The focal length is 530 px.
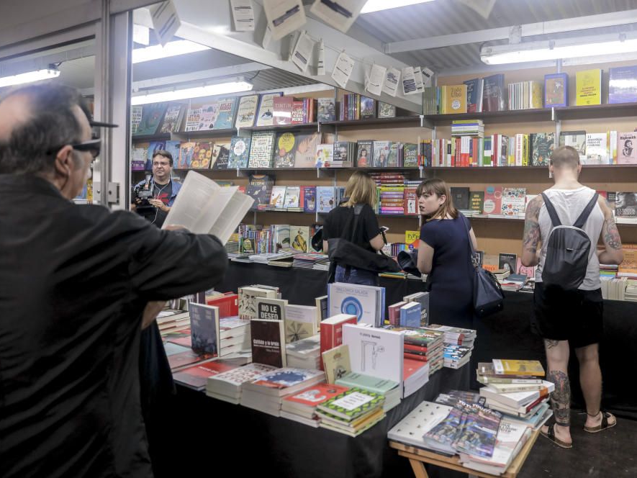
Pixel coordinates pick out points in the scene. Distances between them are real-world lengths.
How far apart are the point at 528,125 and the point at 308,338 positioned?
3892 millimetres

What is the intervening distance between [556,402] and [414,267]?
1.32 metres

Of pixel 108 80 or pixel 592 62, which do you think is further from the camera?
pixel 592 62

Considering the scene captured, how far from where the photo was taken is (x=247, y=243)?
653 cm

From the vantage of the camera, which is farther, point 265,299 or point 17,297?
point 265,299

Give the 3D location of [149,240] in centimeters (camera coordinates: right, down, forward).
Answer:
(-38, 0, 120)

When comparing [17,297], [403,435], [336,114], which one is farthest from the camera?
[336,114]

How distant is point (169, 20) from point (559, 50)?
3.26m

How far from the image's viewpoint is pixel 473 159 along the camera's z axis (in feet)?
17.2

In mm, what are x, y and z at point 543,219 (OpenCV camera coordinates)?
(1436, -122, 3417)

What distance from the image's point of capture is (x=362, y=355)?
218 cm

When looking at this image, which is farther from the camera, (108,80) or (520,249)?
(520,249)

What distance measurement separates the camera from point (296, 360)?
225cm

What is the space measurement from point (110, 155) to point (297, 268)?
332 centimetres

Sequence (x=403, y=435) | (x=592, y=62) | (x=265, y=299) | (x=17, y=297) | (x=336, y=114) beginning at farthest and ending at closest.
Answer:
(x=336, y=114), (x=592, y=62), (x=265, y=299), (x=403, y=435), (x=17, y=297)

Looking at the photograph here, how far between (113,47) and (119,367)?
4.98 feet

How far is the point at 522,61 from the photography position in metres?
4.81

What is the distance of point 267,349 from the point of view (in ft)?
7.48

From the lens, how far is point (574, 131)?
498cm

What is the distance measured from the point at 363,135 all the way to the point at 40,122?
5262 millimetres

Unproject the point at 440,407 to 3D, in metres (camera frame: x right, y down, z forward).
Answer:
(0.51, 0.71, 2.23)

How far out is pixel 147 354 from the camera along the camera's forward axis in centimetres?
177

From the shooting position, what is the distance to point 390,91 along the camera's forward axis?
4.43 m
